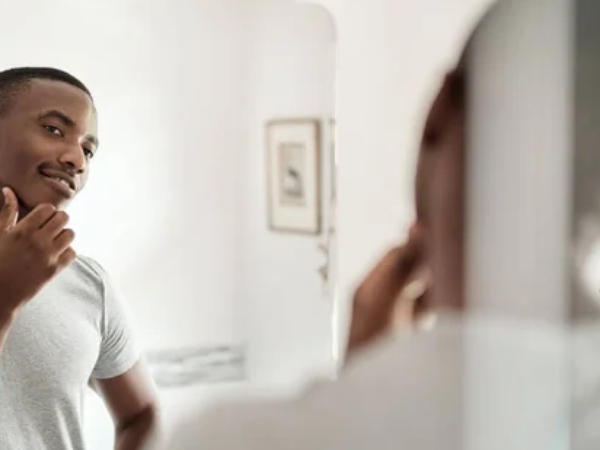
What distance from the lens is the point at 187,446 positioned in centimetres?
98

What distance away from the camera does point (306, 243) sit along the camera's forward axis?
1063 millimetres

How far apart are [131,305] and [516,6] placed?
0.54 m

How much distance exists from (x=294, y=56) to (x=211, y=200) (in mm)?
180

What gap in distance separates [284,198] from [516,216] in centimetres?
25

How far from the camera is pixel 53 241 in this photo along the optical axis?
3.14 feet

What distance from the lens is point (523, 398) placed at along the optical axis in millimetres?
1049

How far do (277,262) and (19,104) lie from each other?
0.31m

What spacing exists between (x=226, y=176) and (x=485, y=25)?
1.13 feet

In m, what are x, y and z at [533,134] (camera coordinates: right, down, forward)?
(0.25, -0.10, 1.04)

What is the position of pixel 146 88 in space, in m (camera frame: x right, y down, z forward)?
(-0.16, -0.14, 0.99)

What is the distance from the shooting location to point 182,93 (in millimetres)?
1001

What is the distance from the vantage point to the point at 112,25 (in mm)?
977

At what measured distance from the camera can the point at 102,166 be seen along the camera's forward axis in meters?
0.97

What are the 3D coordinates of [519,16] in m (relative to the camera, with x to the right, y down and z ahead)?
(0.25, -0.23, 1.09)

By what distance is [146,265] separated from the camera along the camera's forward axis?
100 cm

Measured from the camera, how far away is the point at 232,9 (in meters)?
1.02

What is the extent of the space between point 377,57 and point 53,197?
39cm
